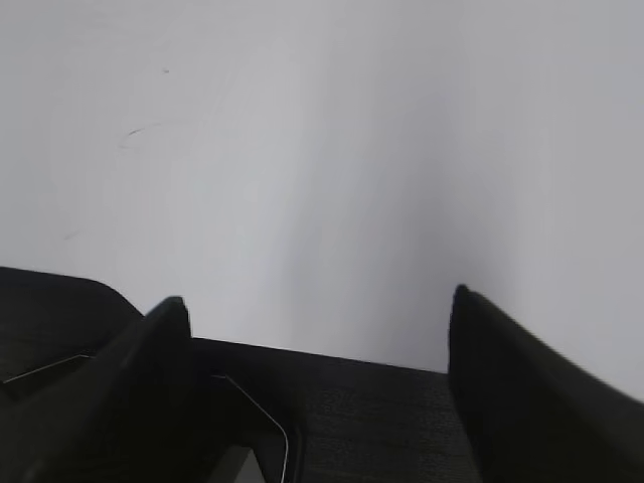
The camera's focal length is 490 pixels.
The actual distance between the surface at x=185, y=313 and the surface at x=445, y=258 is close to 22 cm.
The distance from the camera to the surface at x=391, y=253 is 31 cm.
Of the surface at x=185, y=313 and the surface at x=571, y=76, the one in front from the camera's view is the surface at x=185, y=313.
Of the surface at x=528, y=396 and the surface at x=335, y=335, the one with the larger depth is the surface at x=335, y=335.
